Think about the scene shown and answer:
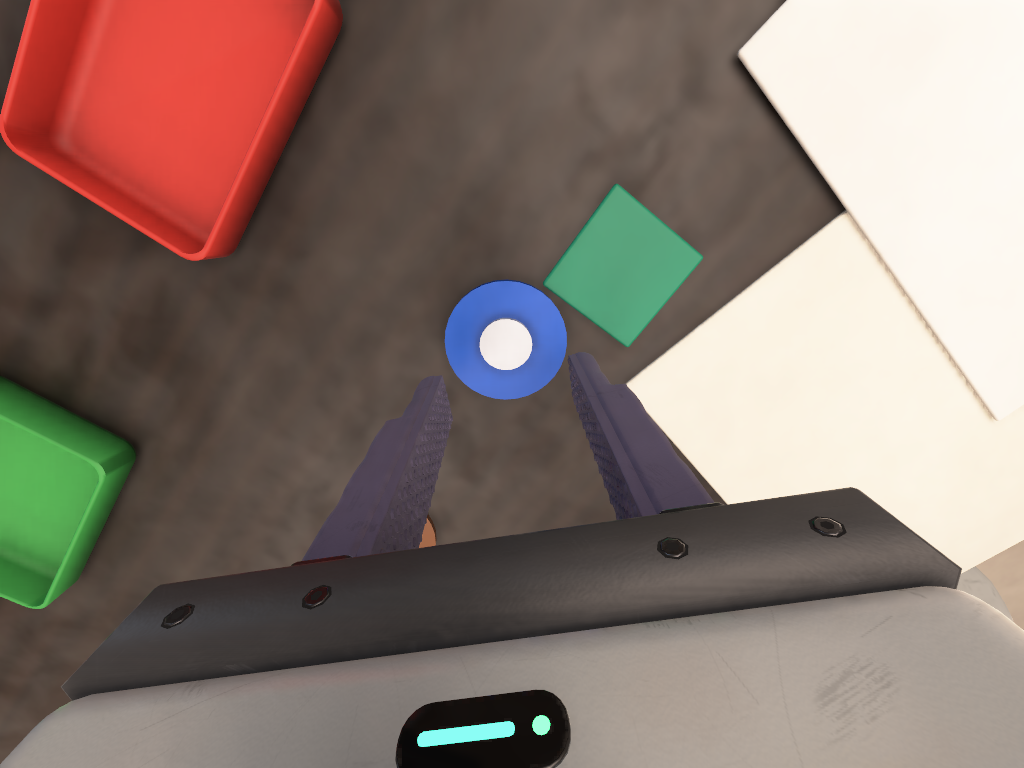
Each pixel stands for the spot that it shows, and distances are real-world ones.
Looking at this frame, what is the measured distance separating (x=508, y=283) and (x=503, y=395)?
0.204 ft

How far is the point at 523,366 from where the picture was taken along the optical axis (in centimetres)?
23.8

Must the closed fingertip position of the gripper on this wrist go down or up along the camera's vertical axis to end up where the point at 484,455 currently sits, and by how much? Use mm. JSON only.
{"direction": "down", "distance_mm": 42}

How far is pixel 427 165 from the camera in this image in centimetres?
20.8

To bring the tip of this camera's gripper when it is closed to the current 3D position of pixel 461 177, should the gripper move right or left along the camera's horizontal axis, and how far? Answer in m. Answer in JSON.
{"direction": "left", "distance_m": 0.023}

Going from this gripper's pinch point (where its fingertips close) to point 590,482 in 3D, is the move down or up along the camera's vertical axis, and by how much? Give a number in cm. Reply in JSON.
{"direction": "down", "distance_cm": 6.0}

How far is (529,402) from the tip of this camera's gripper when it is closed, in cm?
4.6

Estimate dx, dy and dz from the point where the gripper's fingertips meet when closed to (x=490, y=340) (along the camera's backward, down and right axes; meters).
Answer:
(-0.020, -0.025, -0.010)

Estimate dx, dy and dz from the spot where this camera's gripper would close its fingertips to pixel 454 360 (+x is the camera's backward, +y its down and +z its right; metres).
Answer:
(-0.028, -0.015, -0.030)

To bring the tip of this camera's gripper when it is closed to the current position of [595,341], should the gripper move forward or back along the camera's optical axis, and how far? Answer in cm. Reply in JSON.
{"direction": "forward", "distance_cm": 3.1}

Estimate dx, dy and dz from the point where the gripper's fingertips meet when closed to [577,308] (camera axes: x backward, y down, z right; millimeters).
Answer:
(-21, -42, 36)

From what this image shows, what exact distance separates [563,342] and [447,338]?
0.205ft

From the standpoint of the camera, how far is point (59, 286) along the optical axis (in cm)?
22.6

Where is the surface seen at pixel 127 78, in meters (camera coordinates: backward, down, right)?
(-0.191, -0.136, -0.171)

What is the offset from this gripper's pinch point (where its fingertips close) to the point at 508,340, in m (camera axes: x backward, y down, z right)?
(-0.020, -0.025, 0.000)

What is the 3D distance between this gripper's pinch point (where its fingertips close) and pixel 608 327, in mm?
67

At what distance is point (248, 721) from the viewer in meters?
0.053

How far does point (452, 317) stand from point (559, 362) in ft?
0.206

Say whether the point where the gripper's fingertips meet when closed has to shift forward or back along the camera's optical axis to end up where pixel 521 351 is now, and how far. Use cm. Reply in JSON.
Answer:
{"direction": "forward", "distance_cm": 2.2}

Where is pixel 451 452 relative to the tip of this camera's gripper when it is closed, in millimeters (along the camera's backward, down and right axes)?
(-55, 40, -35)
